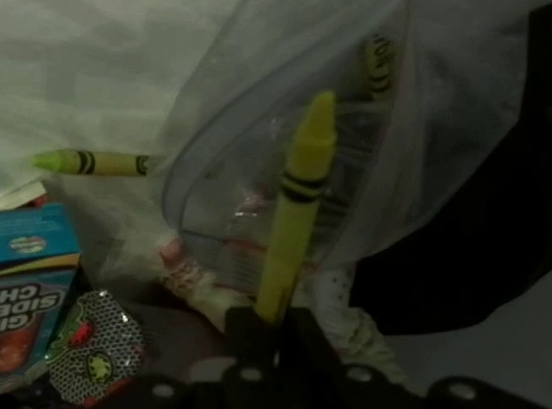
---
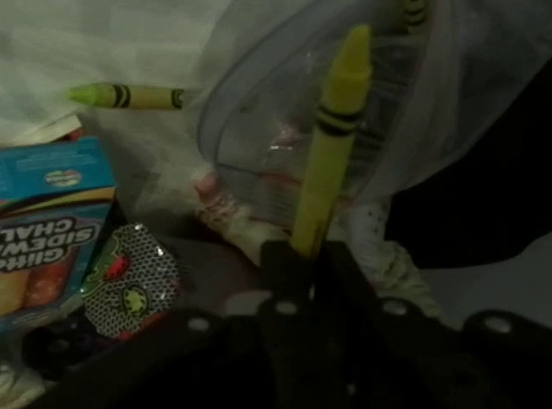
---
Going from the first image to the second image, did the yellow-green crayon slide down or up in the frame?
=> up
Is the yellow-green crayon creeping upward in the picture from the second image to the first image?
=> no
